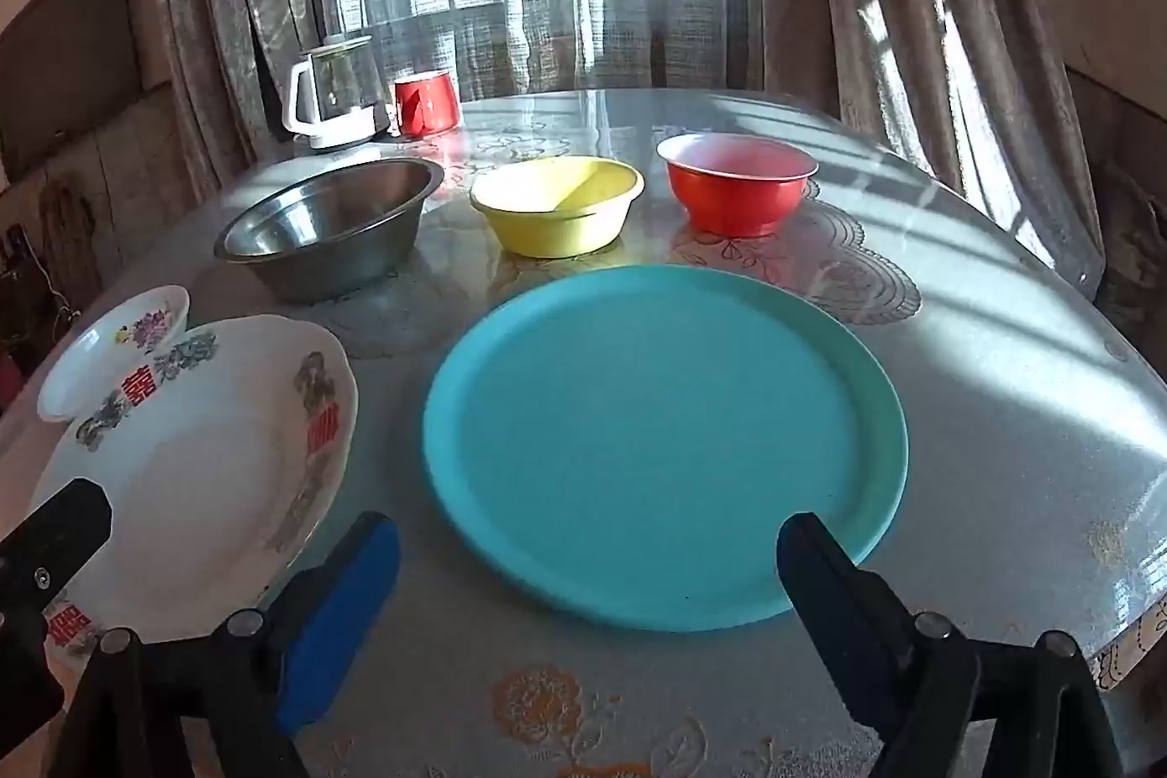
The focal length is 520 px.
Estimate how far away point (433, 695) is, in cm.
13.1
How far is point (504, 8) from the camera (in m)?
0.97
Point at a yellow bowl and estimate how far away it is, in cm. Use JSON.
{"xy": [558, 192], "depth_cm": 38.3}
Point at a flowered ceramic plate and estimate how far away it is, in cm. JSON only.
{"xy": [218, 447], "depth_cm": 20.1}
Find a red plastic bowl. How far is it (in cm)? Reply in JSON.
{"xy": [740, 185], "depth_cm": 30.4}
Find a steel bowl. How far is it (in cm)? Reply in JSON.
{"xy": [283, 234], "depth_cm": 35.2}
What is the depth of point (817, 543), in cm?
9.0
